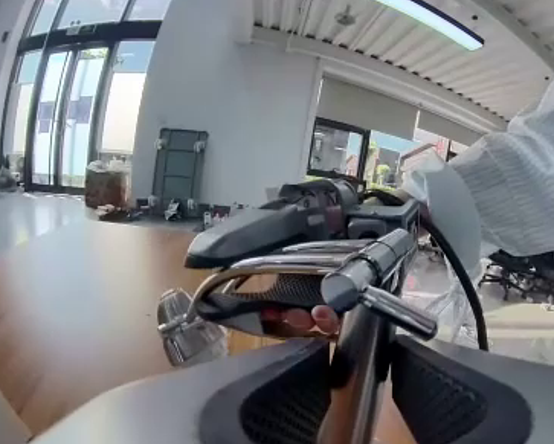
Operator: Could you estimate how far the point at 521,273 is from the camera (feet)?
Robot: 6.4ft
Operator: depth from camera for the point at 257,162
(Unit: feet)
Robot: 10.4ft
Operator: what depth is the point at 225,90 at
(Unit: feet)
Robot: 9.7ft
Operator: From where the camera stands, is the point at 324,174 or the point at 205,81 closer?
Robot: the point at 205,81
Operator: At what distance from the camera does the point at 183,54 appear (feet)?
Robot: 9.3ft
